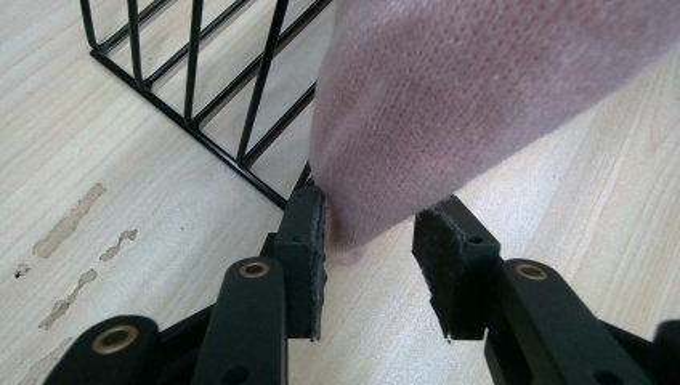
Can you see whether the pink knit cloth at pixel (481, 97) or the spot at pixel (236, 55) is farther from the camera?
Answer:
the spot at pixel (236, 55)
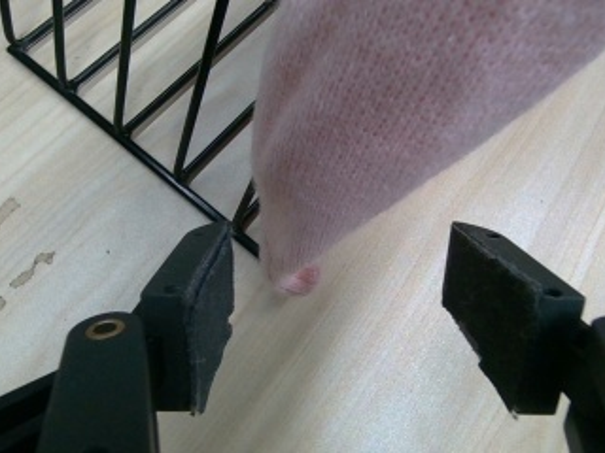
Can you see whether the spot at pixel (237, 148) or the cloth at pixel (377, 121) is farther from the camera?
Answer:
the spot at pixel (237, 148)
